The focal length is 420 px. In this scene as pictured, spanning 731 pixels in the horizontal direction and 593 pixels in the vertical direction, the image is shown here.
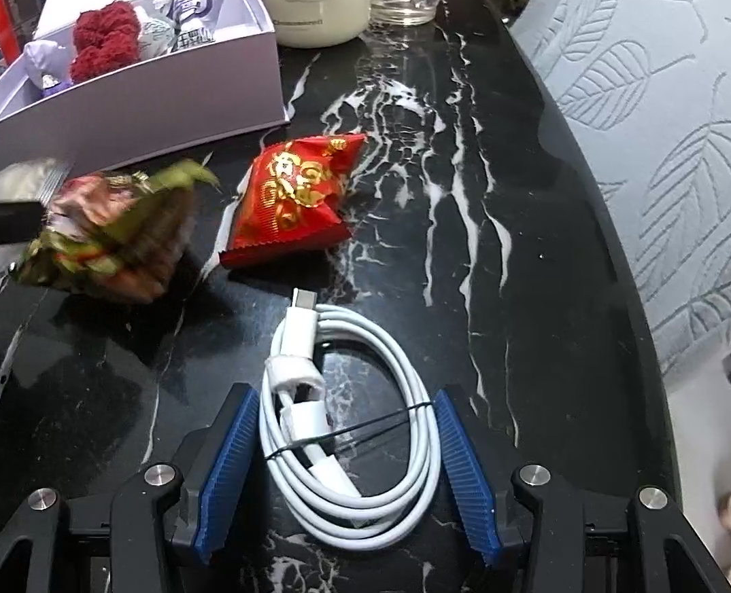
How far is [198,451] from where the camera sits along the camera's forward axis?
0.084m

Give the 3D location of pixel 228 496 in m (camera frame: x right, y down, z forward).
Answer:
(-0.030, 0.044, 0.082)

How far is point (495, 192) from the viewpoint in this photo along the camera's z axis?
192 mm

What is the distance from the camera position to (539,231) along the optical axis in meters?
0.178

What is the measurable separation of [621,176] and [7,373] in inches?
16.15

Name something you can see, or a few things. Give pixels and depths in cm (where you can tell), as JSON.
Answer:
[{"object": "coiled white cable", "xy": [350, 451]}, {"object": "red packet", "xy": [296, 206], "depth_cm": 14.6}]

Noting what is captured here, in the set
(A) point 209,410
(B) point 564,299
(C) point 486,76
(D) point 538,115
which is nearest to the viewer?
(A) point 209,410

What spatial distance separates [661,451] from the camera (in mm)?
117

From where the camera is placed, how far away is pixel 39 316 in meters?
0.145

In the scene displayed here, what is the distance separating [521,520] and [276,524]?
0.072 m

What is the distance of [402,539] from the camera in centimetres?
10.6

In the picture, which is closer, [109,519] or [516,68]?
[109,519]

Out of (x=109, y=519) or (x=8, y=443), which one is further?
(x=8, y=443)

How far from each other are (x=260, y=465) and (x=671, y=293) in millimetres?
265

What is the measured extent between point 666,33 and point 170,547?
433mm

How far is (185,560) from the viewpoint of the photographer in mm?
61

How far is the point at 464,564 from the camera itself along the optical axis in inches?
3.96

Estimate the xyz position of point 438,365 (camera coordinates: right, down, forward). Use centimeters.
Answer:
(2.5, 2.3, 13.9)
